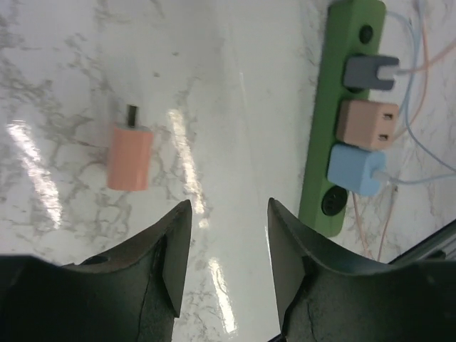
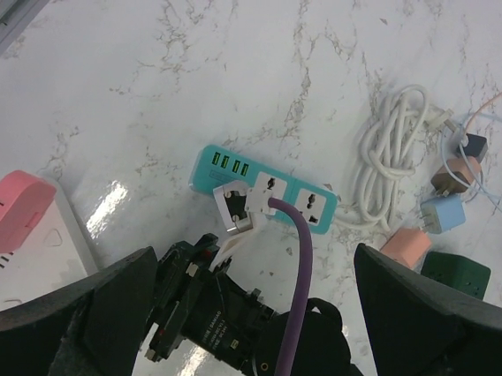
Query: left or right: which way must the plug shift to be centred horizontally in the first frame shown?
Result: Left
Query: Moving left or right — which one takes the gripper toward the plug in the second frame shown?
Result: Left
